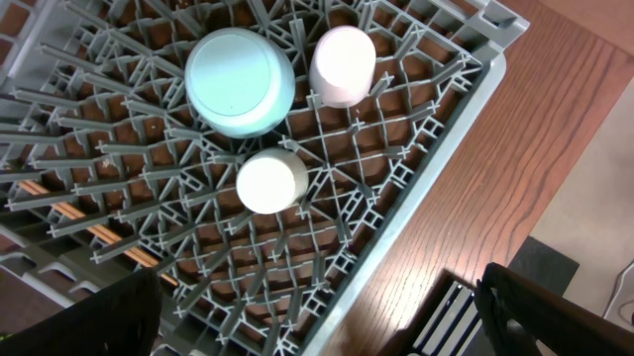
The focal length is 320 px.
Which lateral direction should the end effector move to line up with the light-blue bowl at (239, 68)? Left
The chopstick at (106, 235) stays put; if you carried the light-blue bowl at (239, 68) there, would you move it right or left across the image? Left
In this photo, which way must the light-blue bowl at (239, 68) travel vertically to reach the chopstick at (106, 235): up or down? Down
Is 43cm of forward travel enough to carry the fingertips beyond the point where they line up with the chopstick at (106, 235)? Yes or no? Yes
